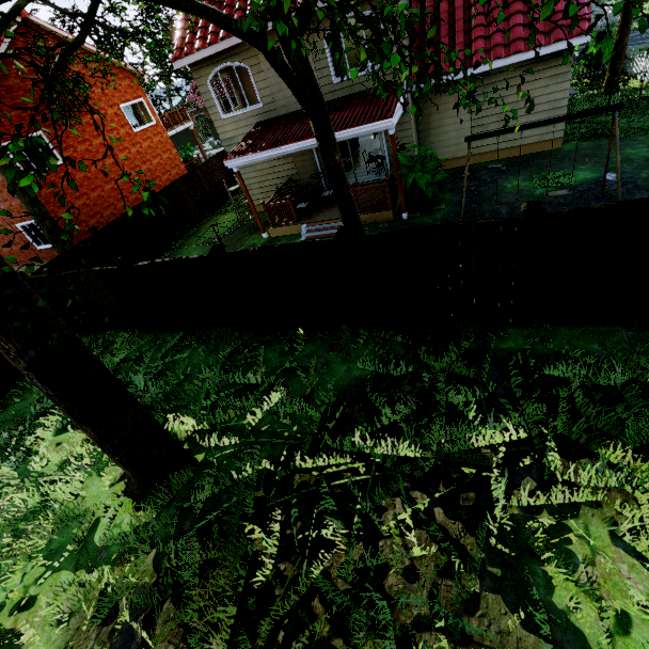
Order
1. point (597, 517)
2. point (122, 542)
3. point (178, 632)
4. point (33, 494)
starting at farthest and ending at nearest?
point (33, 494), point (122, 542), point (178, 632), point (597, 517)

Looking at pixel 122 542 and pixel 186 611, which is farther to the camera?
pixel 122 542

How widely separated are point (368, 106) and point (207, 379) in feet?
31.6

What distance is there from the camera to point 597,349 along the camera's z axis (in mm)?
5769

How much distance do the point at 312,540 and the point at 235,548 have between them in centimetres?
121

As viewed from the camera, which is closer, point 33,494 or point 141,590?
point 141,590

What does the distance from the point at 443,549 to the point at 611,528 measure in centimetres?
191

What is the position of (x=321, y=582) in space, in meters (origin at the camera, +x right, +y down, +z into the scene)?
(-0.03, 3.38, 4.49)

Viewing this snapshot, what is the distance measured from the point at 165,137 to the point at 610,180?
23.5 metres

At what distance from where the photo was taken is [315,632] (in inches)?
163

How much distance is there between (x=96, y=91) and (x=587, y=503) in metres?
25.2

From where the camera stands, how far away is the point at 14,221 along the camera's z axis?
16.8 metres

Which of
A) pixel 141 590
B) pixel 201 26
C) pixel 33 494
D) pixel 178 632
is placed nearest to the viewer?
pixel 178 632

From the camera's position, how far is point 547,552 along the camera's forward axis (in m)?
3.95

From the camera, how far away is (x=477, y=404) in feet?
18.9

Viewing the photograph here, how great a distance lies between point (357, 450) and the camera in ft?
18.8

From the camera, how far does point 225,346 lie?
869 centimetres

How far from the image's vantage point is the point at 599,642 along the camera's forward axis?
11.1 ft

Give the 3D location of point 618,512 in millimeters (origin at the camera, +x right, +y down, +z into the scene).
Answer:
(3586, 2297, 4122)

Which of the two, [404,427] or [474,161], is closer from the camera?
[404,427]

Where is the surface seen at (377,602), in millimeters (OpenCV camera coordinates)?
(631, 3310, 4078)

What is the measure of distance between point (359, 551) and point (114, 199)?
21.1m

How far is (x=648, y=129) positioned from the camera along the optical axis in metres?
11.3
